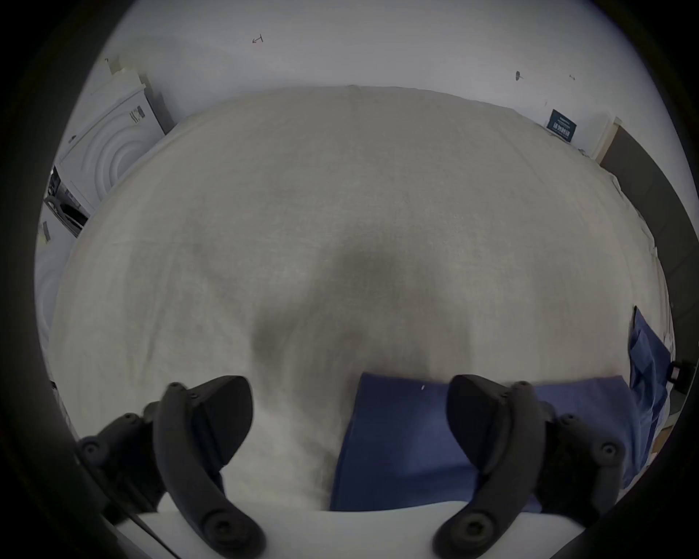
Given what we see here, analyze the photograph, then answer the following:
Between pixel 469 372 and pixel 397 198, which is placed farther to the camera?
pixel 397 198

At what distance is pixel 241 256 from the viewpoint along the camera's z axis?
0.546 feet

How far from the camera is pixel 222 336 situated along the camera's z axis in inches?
5.36

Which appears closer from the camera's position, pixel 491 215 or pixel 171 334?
pixel 171 334

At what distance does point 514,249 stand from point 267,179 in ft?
0.916

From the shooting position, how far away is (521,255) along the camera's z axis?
0.514ft

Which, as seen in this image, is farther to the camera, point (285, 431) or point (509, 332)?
point (509, 332)

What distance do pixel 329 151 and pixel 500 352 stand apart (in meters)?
0.285

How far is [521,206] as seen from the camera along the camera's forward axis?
0.186 meters

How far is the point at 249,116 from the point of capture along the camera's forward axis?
1.184ft

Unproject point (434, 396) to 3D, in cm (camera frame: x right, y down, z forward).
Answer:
(5.4, 7.6, 11.3)

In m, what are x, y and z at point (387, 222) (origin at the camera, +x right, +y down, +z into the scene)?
(0.033, -0.051, 0.175)

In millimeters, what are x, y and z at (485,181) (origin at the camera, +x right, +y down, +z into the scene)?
(171, -125, 205)

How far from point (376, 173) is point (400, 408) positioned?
221 mm

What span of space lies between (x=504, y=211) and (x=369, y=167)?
0.534 feet

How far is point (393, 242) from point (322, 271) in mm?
61

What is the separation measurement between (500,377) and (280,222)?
226 millimetres

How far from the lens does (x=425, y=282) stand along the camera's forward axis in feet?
0.487

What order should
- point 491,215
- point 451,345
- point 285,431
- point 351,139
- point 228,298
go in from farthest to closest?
point 351,139
point 491,215
point 228,298
point 451,345
point 285,431

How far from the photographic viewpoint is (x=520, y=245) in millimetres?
162

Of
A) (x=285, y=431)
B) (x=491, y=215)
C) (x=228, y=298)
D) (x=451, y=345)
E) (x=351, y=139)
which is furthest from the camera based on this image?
(x=351, y=139)

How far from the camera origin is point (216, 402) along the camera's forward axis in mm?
60

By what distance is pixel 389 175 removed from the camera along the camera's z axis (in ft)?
0.674
